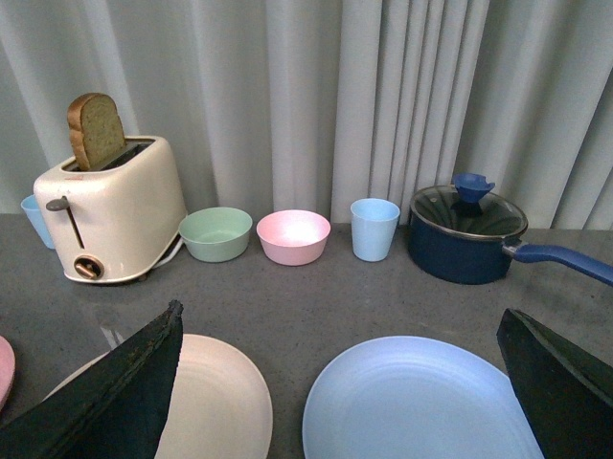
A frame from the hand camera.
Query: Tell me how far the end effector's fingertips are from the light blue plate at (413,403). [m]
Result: That's about 0.335 m.
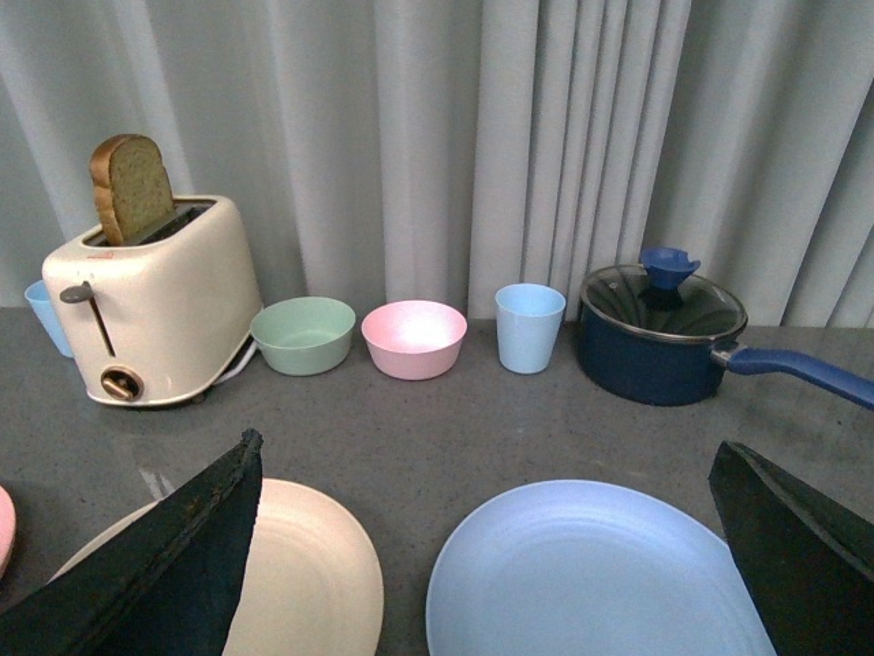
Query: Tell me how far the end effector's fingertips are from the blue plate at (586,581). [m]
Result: That's about 0.333 m.
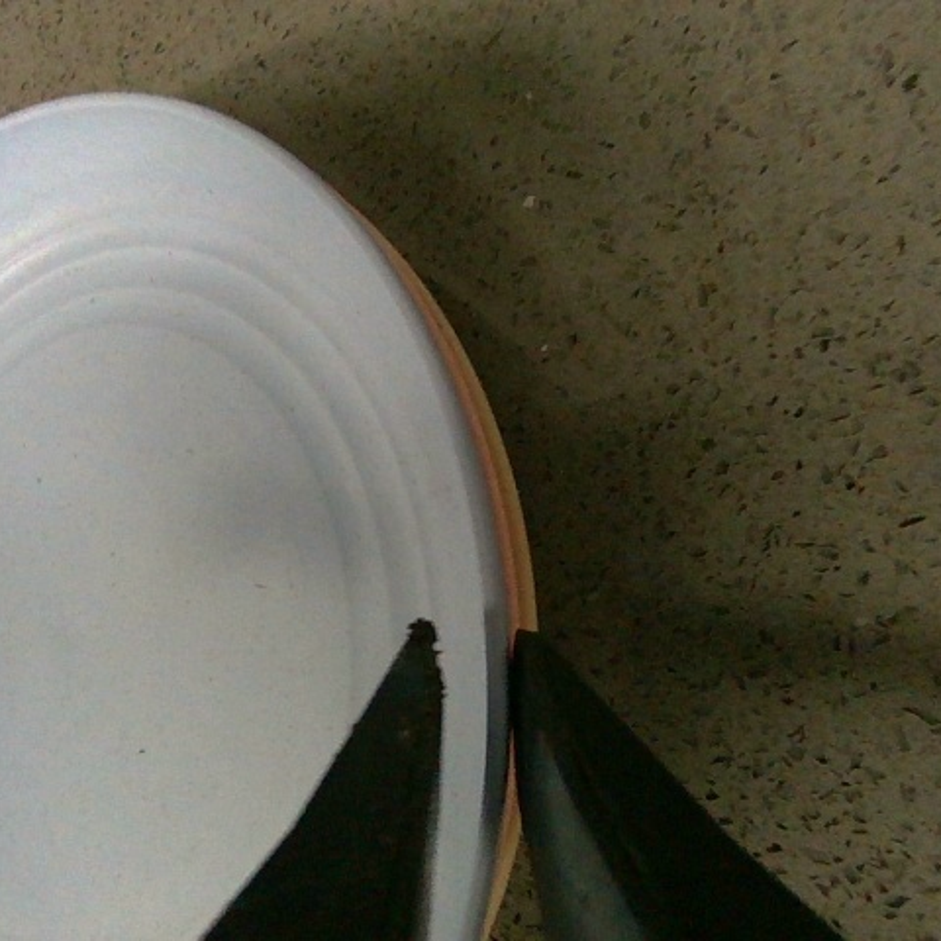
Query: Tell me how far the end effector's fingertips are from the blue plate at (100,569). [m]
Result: That's about 0.095 m.
